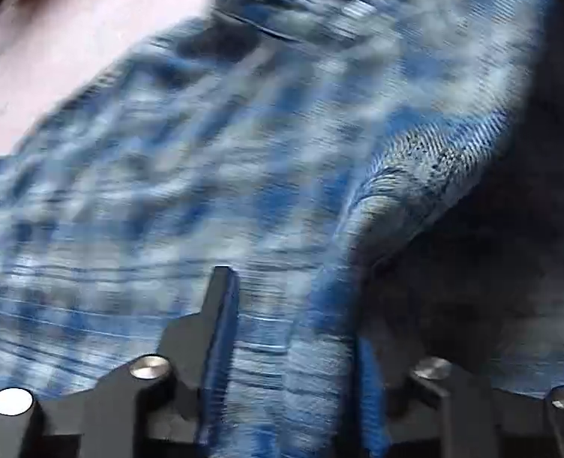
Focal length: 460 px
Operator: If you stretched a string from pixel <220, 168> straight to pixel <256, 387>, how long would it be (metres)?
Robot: 0.107
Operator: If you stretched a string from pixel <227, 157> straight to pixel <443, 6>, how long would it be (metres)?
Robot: 0.125
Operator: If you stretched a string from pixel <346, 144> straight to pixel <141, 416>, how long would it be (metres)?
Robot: 0.145
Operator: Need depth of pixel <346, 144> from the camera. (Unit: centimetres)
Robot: 18.8
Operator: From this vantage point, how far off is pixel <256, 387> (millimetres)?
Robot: 167
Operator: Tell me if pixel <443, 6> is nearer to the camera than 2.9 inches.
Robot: Nope
